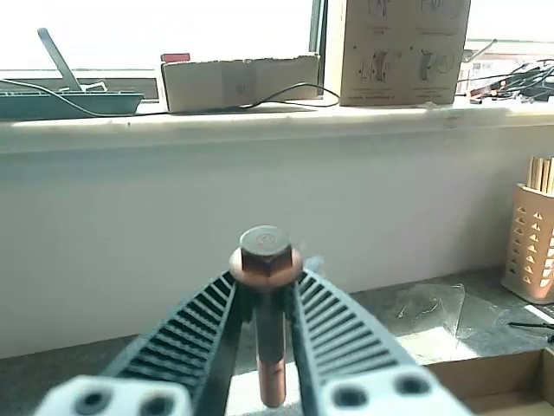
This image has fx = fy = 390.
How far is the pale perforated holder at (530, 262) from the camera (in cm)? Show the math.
Physical size ≈ 16.1 cm
Edge pixels: (528, 188), (528, 301)
Size in pixels = 301 - 188 = 113 px
Distance from the camera = focal length × physical size / size in pixels = 390 × 16.1 / 113 = 55.6 cm
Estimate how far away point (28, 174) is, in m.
0.41
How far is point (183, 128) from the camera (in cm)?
41.4
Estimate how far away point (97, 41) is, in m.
0.69
